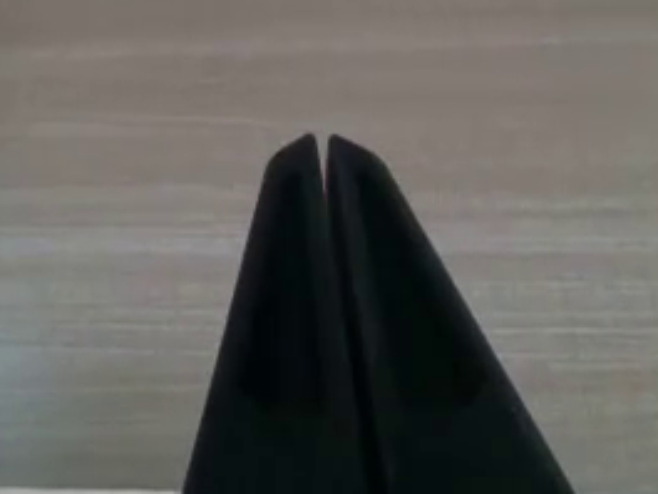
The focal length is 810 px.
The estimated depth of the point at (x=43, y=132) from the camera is 46.2 cm.
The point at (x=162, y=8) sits 50.9 cm from the camera.
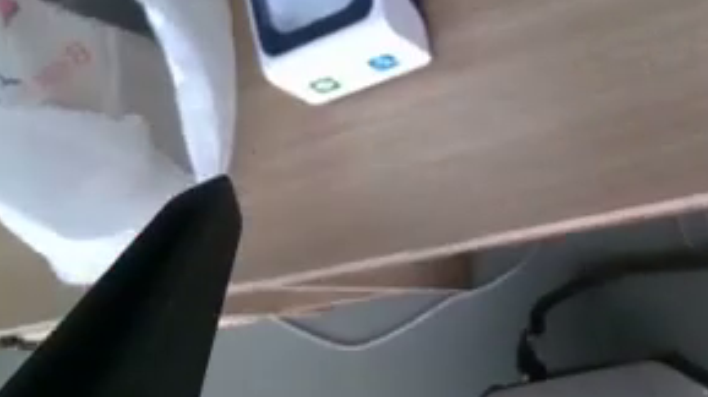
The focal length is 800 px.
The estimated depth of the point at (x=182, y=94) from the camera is 52.8 cm.
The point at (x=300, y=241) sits 55.5 cm from the camera.
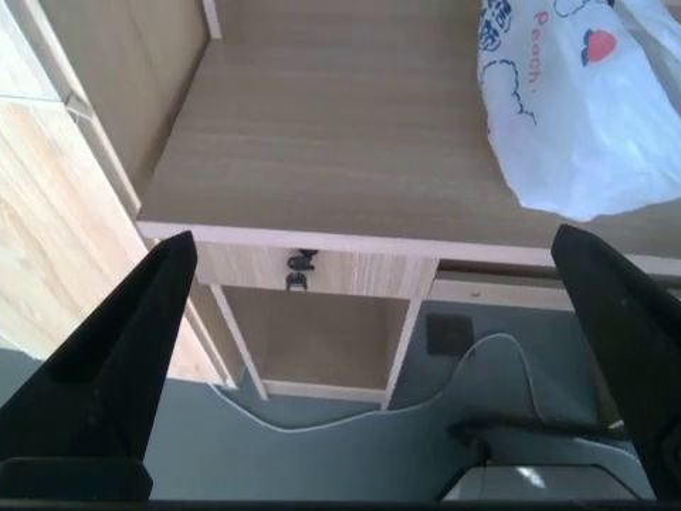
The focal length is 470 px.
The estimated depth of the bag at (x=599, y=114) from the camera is 38.9 cm.
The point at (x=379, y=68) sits 61.1 cm from the camera.
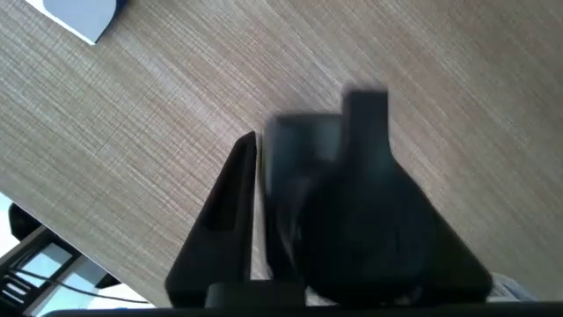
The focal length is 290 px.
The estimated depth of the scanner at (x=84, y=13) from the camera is 16.5 cm.
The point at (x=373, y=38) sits 19.1 cm from the camera.
